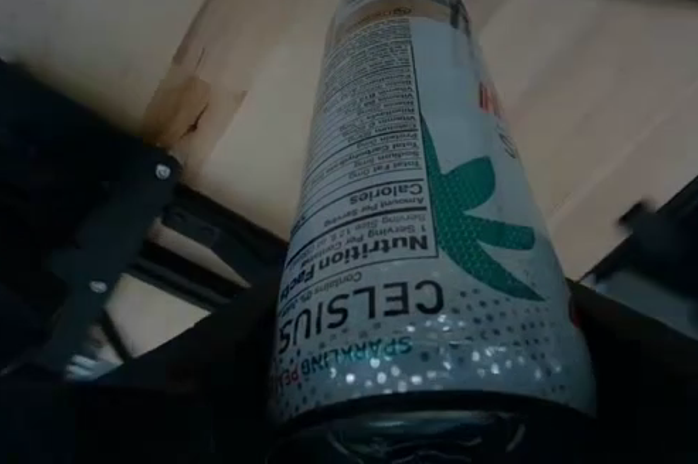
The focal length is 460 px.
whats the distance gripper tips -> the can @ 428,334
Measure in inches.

1.7 inches

